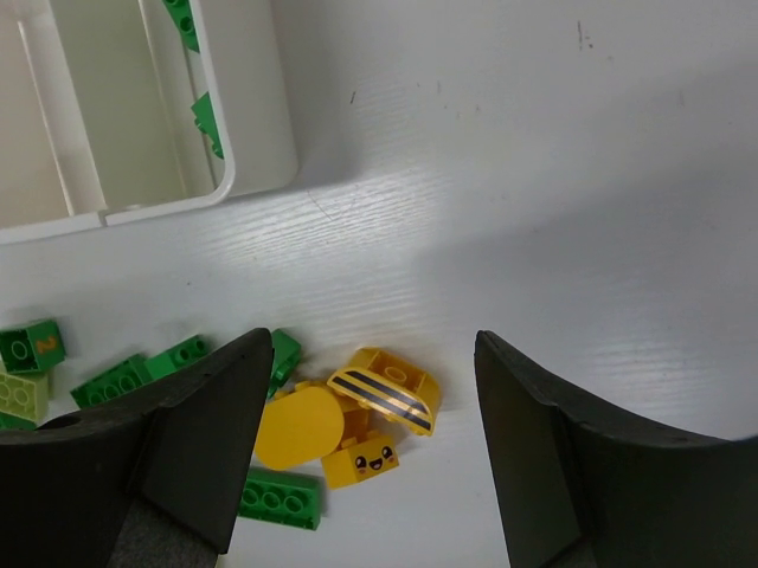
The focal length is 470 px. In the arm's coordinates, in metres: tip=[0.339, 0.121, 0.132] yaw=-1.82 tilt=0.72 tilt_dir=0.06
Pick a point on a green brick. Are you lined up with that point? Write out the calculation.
Green brick: pixel (32, 348)
Going straight down, the gripper lands at: (434, 276)
Error right in the picture ≈ -0.269 m
Error up in the picture ≈ -0.058 m
Picture right, in the arm's axes = (cos(yaw), sin(yaw)) = (cos(-1.82), sin(-1.82)) = (-0.247, -0.969)
Picture up, in the arm's axes = (-sin(yaw), cos(yaw)) = (0.969, -0.247)
Move = error right · picture right + error up · picture up = -0.269 · (-0.247, -0.969) + (-0.058) · (0.969, -0.247) = (0.010, 0.275) m
New position = tip + move = (0.339, 0.121) + (0.010, 0.275) = (0.349, 0.396) m
Distance to move = √(0.010² + 0.275²) = 0.275 m
Lined up (within 0.02 m)? 0.275 ≥ 0.02, so no
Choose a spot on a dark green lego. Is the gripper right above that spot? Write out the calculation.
Dark green lego: pixel (204, 127)
Going straight down, the gripper lands at: (434, 276)
Error right in the picture ≈ -0.111 m
Error up in the picture ≈ 0.078 m
Picture right, in the arm's axes = (cos(yaw), sin(yaw)) = (cos(-1.82), sin(-1.82)) = (-0.247, -0.969)
Picture up, in the arm's axes = (-sin(yaw), cos(yaw)) = (0.969, -0.247)
Move = error right · picture right + error up · picture up = -0.111 · (-0.247, -0.969) + 0.078 · (0.969, -0.247) = (0.103, 0.088) m
New position = tip + move = (0.339, 0.121) + (0.103, 0.088) = (0.442, 0.209) m
Distance to move = √(0.103² + 0.088²) = 0.135 m
Lined up (within 0.02 m)? 0.135 ≥ 0.02, so no
